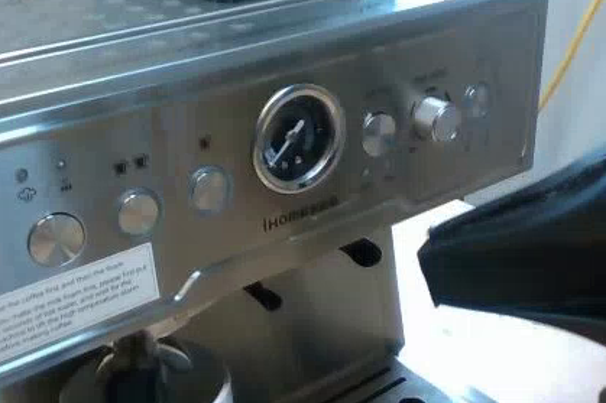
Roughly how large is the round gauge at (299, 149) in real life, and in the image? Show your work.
True size ≈ 4.3 cm
Edge pixels: (299, 85), (299, 191)
Size in the image = 191 − 85 = 106 px
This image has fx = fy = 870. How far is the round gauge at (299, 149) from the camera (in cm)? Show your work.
Distance from the camera = focal length × true size ÷ size in the image = 870 × 4.3 ÷ 106 = 35.3 cm
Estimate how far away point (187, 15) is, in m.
0.37
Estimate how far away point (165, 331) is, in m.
0.38
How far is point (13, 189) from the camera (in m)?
0.28
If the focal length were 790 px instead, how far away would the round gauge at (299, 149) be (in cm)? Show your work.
Distance from the camera = focal length × true size ÷ size in the image = 790 × 4.3 ÷ 106 = 32.0 cm
